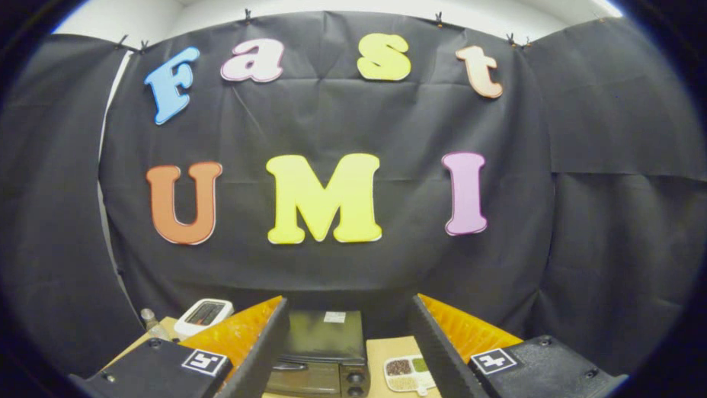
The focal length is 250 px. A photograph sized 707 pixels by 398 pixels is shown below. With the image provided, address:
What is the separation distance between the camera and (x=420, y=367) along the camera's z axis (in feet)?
1.623

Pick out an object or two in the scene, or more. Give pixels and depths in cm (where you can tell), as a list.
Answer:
- small bottle (148,319)
- small white divided tray (411,373): 46.7 cm
- black toaster oven (318,365): 34.7 cm
- dark screen (203,314): 53.2 cm

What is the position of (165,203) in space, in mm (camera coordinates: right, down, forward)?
(-650, 11, 666)

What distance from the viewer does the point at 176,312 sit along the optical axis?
25.58 inches

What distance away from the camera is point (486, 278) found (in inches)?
29.55

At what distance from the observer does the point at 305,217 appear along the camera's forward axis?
728 millimetres

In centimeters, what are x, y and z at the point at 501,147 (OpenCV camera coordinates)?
(53.2, -21.6, 74.8)

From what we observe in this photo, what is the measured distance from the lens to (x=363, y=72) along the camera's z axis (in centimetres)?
72.5

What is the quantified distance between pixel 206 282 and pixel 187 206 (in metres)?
0.302

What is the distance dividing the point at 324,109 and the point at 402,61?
361mm

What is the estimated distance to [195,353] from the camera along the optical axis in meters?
0.060

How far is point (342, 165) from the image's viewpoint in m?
0.738

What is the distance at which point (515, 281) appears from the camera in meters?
0.758

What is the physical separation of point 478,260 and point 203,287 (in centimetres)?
95.7

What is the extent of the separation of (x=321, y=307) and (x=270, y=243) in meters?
0.285
